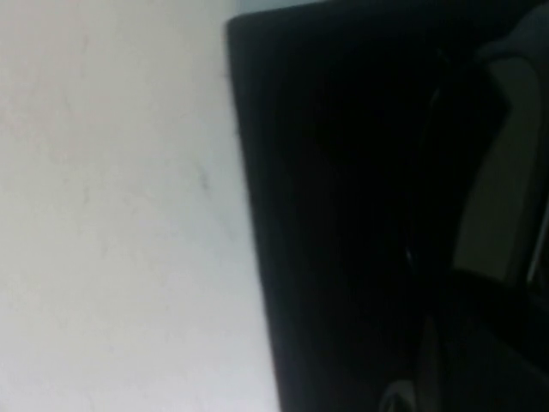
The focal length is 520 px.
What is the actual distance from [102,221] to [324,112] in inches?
3.54

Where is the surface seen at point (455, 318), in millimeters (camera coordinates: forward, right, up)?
(102, 36, -20)

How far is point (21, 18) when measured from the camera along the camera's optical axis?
0.181m

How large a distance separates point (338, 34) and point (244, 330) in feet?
0.363

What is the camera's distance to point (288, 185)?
0.609 ft

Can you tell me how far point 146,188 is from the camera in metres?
0.189

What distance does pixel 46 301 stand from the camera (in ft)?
0.657

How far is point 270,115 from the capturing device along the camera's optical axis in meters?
0.182

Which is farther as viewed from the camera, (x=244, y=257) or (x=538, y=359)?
(x=244, y=257)

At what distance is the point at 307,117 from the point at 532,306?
105 mm

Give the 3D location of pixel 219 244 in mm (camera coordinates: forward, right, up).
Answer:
(188, -19, -10)

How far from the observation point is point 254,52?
0.589 ft

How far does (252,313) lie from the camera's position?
19.5 centimetres

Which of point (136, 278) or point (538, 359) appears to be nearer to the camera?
point (538, 359)

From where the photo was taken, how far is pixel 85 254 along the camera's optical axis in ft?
0.642

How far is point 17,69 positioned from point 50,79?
0.48 inches
